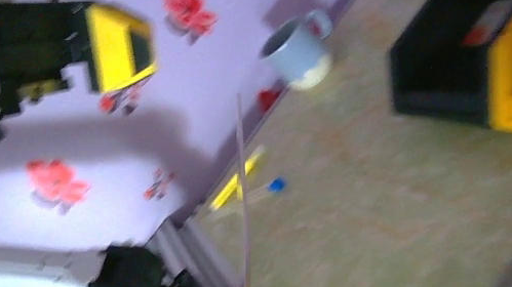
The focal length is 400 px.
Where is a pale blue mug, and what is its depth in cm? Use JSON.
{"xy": [294, 50], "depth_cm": 63.0}
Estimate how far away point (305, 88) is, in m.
0.69
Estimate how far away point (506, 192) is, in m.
0.32
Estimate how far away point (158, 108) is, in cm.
77.3
